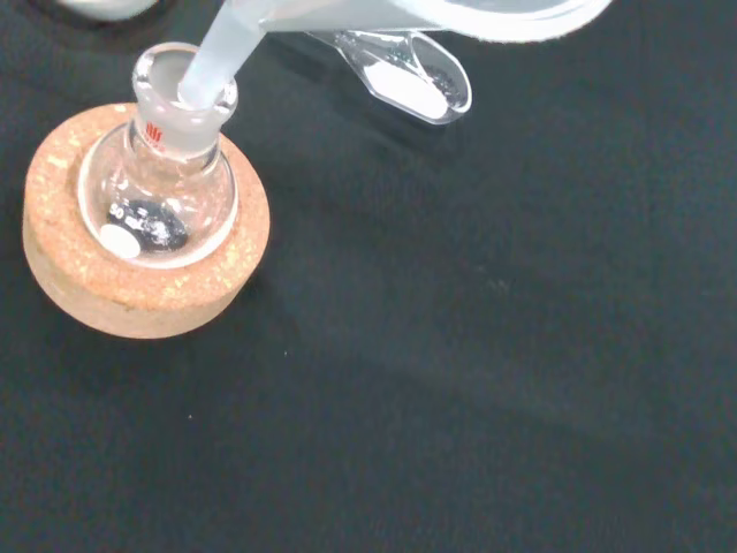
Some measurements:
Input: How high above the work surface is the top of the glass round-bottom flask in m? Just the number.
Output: 0.097
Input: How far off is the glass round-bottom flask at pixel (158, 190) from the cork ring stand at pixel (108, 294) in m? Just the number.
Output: 0.035
